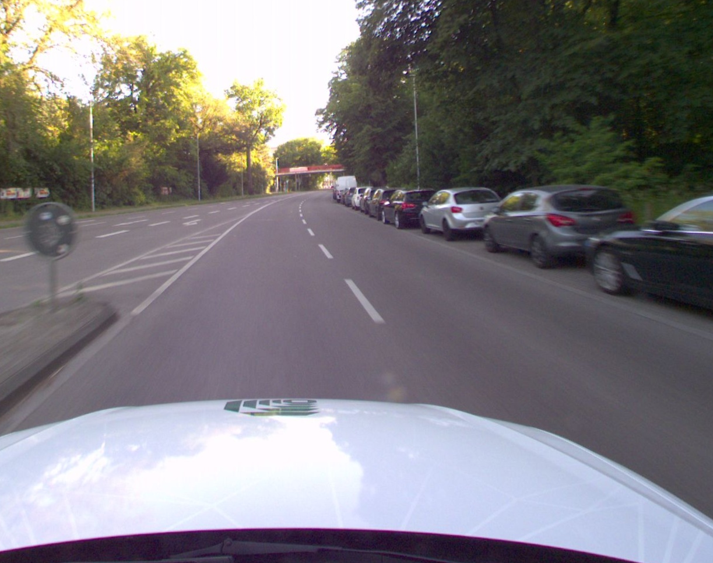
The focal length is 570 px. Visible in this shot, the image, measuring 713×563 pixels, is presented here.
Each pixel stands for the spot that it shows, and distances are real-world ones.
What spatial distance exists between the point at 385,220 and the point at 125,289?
16015 millimetres

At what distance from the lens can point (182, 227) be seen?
2300 centimetres

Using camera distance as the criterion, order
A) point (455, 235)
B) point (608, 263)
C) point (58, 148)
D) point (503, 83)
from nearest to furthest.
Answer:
point (608, 263) < point (455, 235) < point (503, 83) < point (58, 148)

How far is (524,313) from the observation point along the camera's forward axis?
7434 millimetres

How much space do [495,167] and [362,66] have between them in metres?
7.18

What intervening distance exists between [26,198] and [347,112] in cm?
3591

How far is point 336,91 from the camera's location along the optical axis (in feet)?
207

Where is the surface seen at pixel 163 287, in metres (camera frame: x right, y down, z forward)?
(-3.15, 0.11, 8.89)

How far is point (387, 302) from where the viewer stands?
7.95m

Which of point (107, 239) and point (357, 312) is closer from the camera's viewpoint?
point (357, 312)

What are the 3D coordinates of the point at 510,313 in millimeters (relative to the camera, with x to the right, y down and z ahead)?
(1789, 322, 7451)

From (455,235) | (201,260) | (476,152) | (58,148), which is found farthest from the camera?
(58,148)

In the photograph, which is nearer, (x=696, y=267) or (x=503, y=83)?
(x=696, y=267)

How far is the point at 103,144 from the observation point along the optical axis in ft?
136

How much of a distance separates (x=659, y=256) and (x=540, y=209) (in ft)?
12.4

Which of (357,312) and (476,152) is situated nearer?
(357,312)

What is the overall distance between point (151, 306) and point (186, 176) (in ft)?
204

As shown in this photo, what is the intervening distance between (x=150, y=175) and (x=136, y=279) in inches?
1650

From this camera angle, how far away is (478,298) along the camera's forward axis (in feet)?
27.3

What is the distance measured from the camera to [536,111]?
2159cm

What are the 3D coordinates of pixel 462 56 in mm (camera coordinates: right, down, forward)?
(3874, -8345, 21115)

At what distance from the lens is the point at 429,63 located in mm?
21195

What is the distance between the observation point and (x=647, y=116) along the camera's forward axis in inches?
1103
